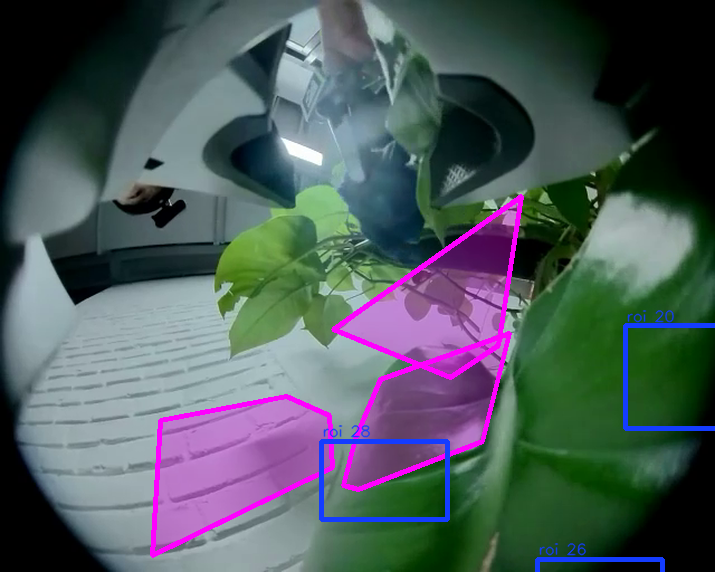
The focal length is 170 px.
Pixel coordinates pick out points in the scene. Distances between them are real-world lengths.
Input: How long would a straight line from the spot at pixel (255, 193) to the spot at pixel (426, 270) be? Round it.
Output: 14 inches.
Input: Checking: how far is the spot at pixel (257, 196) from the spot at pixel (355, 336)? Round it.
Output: 23 inches.
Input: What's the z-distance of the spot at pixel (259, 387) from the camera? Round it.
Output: 13 inches.
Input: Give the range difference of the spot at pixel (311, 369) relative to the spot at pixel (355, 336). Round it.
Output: -7 inches.
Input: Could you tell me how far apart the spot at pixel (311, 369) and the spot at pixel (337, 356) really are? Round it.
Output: 4 inches.
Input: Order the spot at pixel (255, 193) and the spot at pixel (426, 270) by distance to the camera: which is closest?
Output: The spot at pixel (255, 193).
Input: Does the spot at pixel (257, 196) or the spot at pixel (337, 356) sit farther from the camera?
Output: The spot at pixel (337, 356).
